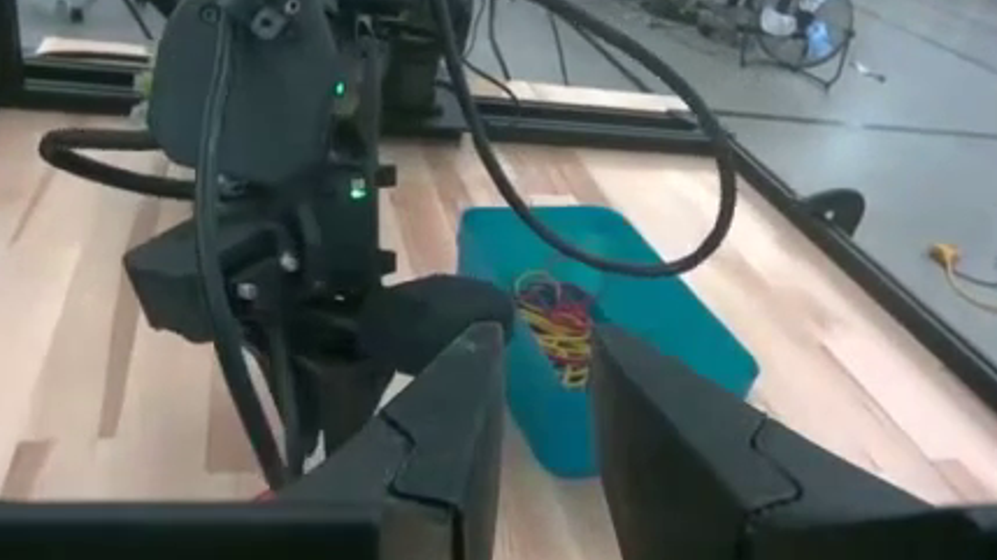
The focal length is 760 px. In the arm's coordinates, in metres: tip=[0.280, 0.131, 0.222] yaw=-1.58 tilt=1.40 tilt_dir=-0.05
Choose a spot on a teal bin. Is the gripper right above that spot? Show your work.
Teal bin: pixel (651, 307)
Spot straight below the gripper: below the picture
Error right in the picture ≈ 0.151 m
Error up in the picture ≈ 0.321 m
Picture right, in the arm's axes = (cos(yaw), sin(yaw)) = (cos(-1.58), sin(-1.58)) = (-0.009, -1.000)
Picture up, in the arm's axes = (-sin(yaw), cos(yaw)) = (1.000, -0.009)
Move = error right · picture right + error up · picture up = 0.151 · (-0.009, -1.000) + 0.321 · (1.000, -0.009) = (0.320, -0.154) m
Target = tip + move = (0.280, 0.131) + (0.320, -0.154) = (0.600, -0.023) m
Length of the move = √(0.320² + (-0.154)²) = 0.355 m
Lined up (within 0.02 m)? 0.355 ≥ 0.02, so no
